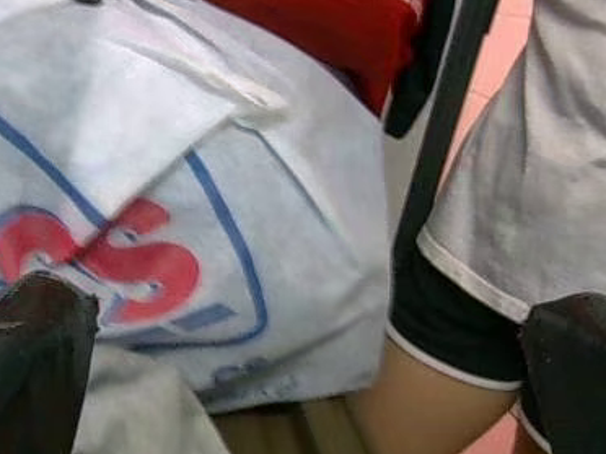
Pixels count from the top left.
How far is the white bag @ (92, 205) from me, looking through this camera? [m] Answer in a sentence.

The camera is 0.257 m from the white bag @ (92, 205).

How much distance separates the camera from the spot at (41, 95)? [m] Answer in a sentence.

I'd estimate 0.272 m.

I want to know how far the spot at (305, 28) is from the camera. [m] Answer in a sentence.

I'd estimate 0.377 m.

